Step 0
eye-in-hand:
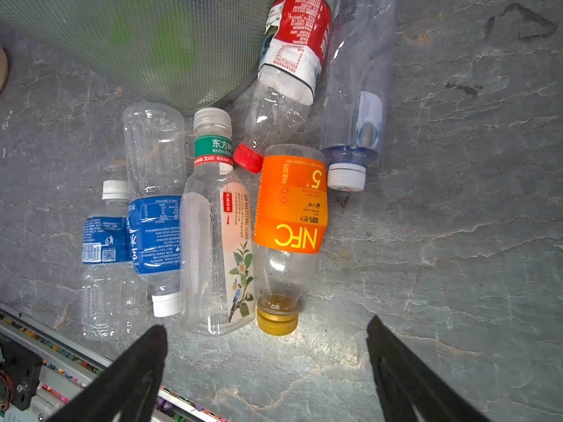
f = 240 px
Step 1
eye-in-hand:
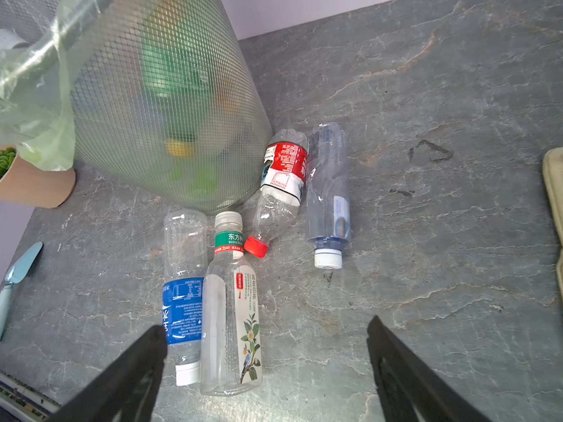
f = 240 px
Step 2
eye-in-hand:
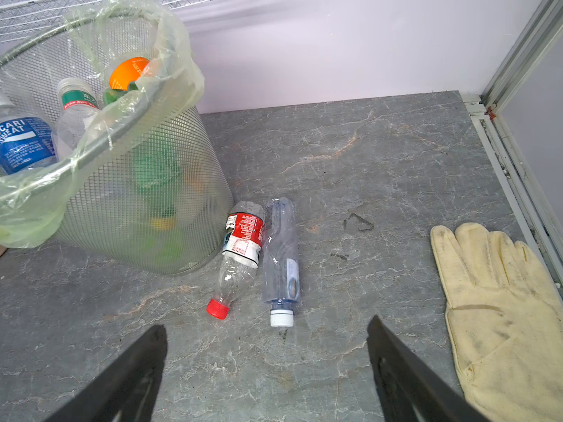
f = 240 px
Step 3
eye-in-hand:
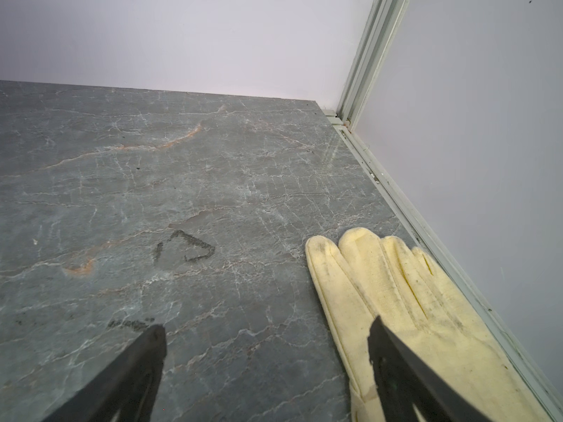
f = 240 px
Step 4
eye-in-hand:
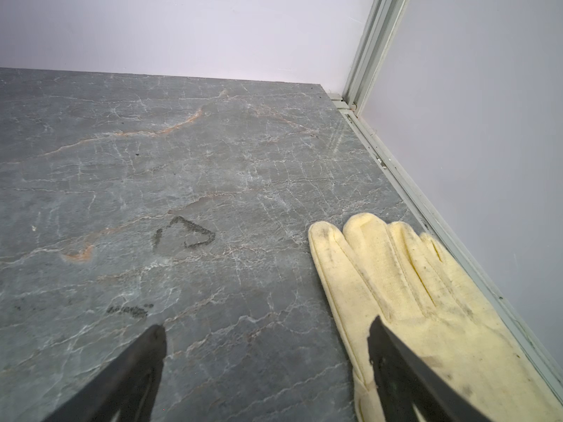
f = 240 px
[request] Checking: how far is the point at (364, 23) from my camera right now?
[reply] Somewhere near 396 millimeters.
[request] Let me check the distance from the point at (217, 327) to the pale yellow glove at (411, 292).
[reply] Roughly 146 millimeters in a straight line.
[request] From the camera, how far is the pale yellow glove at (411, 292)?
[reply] That's 191 millimeters.
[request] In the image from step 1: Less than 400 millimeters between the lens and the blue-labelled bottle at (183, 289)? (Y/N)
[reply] Y
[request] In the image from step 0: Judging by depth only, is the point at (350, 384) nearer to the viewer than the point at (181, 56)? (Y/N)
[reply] N
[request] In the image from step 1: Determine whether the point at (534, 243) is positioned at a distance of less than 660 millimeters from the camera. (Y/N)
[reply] Y
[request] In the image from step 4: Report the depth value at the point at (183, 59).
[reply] Around 362 millimeters.
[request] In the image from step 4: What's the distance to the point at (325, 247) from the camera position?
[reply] Maybe 199 millimeters.
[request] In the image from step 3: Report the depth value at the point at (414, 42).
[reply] Looks like 347 millimeters.
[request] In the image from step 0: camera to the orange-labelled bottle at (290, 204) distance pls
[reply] It's roughly 205 millimeters from the lens.
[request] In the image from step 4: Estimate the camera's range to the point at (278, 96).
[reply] Close to 382 millimeters.
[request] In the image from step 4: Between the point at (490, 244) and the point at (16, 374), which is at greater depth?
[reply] The point at (490, 244), it's more distant.
